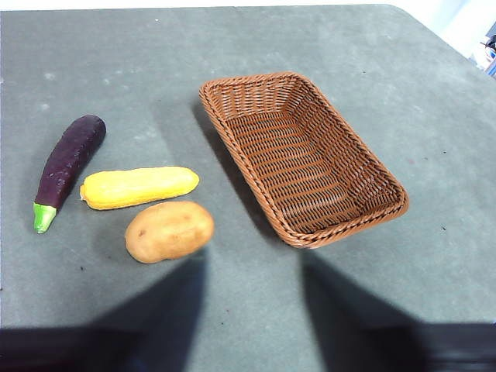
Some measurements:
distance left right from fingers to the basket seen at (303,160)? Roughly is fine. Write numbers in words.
Seven centimetres right.
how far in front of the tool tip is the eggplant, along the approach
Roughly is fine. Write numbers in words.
Twenty-eight centimetres.
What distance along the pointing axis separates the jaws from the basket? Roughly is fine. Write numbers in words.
Thirty-nine centimetres.
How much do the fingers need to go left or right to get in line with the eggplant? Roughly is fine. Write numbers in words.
Twenty-one centimetres left.
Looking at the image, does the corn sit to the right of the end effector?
No.
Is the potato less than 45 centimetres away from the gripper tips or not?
Yes.
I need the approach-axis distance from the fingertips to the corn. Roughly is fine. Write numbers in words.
Twenty-six centimetres.
